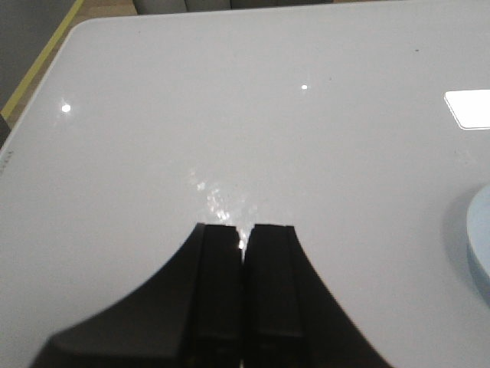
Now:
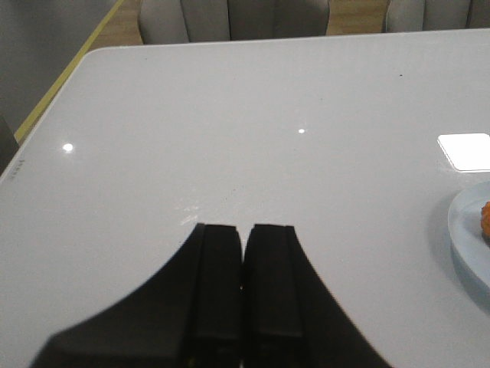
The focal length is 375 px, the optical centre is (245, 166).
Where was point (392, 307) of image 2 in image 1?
[403, 314]
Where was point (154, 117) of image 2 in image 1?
[151, 99]
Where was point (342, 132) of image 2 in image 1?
[351, 115]
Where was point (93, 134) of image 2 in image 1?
[87, 119]
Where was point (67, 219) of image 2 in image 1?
[64, 216]
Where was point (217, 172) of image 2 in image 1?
[219, 162]
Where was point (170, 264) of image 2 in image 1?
on the gripper
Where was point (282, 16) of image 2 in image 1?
out of view
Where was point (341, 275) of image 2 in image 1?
[350, 278]
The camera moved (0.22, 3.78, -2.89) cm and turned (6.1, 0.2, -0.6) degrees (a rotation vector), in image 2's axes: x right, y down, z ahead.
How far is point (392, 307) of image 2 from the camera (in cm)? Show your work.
In image 1: (403, 314)
Lens distortion: small
Without the rotation = (403, 314) rotated by (-6.1, -0.2, 0.6) degrees = (407, 364)
Shift in y = 364 - 307 = 57 px
Pixels from centre = 364 - 166 = 198 px
Depth = (focal length * move down - pixels from centre * move ahead) / shift = (375 * 3.78 - 198 * (-2.89)) / 57 = (1417.5 - (-572.22)) / 57 = 1989.72 / 57 = 34.9 cm
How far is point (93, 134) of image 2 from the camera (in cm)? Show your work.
In image 1: (87, 119)
Lens distortion: small
Without the rotation = (87, 119) rotated by (-6.1, -0.2, 0.6) degrees = (87, 157)
Shift in y = 157 - 134 = 23 px
Pixels from centre = 157 - 166 = -9 px
Depth = (focal length * move down - pixels from centre * move ahead) / shift = (375 * 3.78 - (-9) * (-2.89)) / 23 = (1417.5 - 26.01) / 23 = 1391.49 / 23 = 60.5 cm
